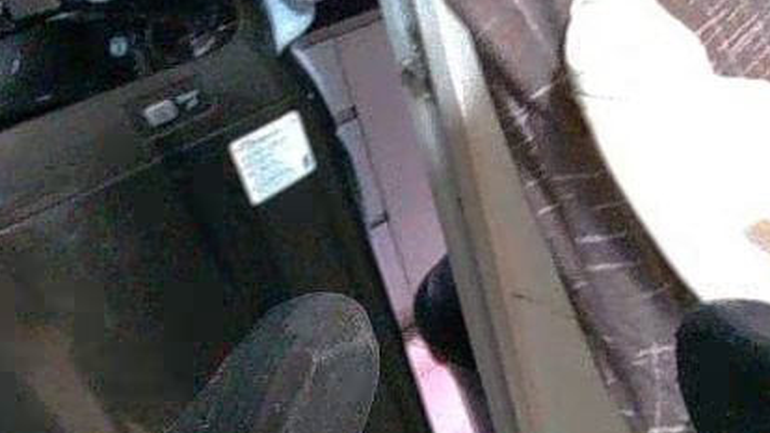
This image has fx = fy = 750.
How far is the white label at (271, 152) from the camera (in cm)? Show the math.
Real size: about 4.5 cm
Endpoints: (259, 128), (288, 186)
Size in pixels = sqrt((288 - 259)^2 + (186 - 128)^2) = 65 px
Depth = focal length * real size / size in pixels = 750 * 4.5 / 65 = 51.9 cm
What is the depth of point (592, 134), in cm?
30.7
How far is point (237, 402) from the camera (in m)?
0.072
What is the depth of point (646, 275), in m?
0.342
